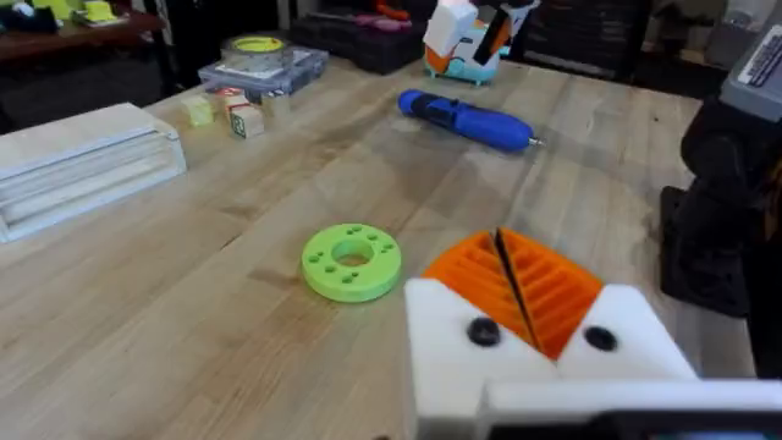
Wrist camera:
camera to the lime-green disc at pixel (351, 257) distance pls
roughly 414 mm
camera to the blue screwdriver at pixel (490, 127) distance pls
roughly 592 mm
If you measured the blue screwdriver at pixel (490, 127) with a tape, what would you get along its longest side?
roughly 210 mm
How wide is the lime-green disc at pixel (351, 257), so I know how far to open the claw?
roughly 86 mm
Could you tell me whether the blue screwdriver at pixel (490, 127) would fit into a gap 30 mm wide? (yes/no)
no
